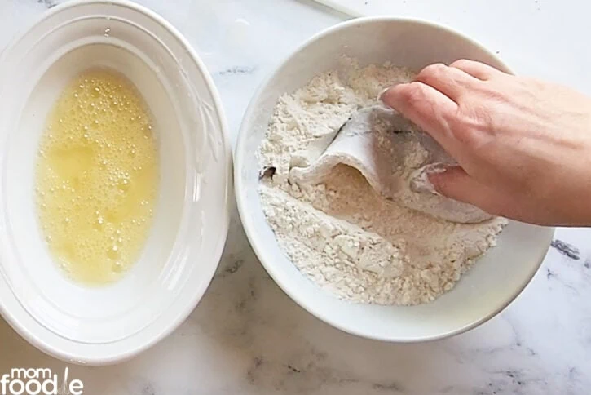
Operator: Not the length, the width: how wide is the white ceramic bowl at (x=378, y=318)?
Robot: approximately 205 mm
Operator: What distance separates the white ceramic bowl at (x=378, y=318) from the camera?
Robot: approximately 782 mm
